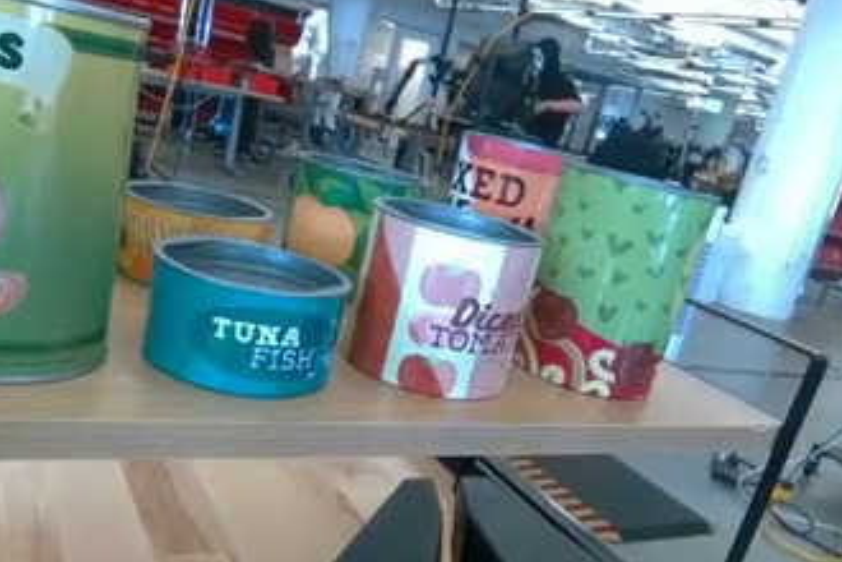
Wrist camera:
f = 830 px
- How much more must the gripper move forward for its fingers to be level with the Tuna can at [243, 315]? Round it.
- 6 inches
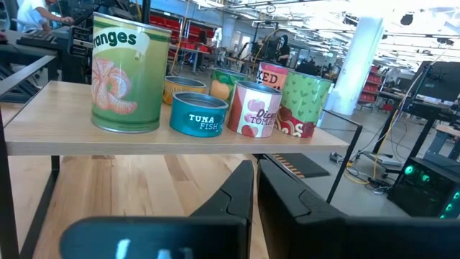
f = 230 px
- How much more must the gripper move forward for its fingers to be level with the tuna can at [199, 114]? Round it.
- 6 inches
